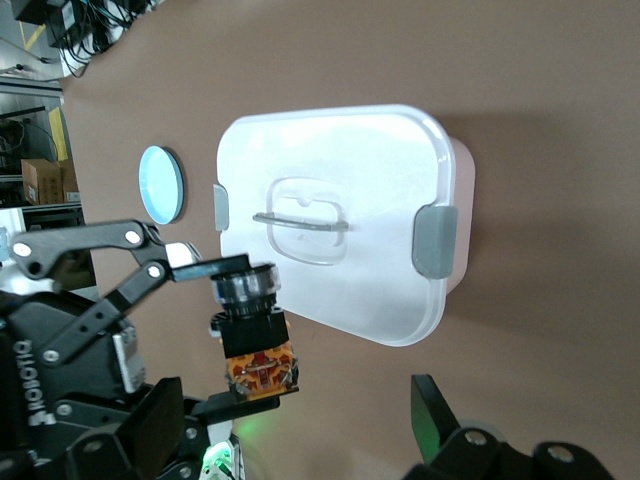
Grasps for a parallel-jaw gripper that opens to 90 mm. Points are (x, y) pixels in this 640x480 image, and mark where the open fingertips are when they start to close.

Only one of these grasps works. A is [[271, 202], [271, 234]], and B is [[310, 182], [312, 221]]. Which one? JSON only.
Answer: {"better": "A", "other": "finger_hits_object"}

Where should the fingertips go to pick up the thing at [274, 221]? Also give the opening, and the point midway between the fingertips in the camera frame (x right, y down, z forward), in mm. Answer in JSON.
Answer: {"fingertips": [[294, 206], [294, 241]], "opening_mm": 42, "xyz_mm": [-32, -20, 453]}

